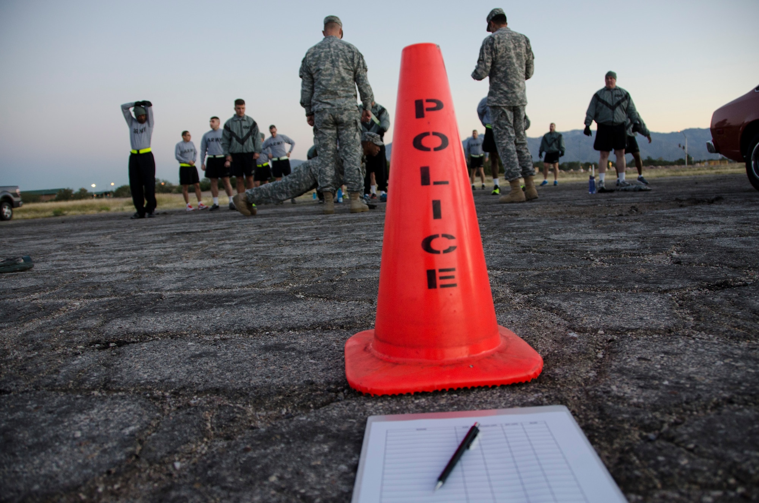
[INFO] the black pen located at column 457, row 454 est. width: 1cm
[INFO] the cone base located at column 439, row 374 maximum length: 27cm
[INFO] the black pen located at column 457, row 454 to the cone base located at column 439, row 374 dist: 15cm
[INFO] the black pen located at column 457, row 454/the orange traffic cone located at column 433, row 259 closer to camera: the black pen
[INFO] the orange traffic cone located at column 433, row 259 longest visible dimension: 50cm
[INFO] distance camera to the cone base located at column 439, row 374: 83cm
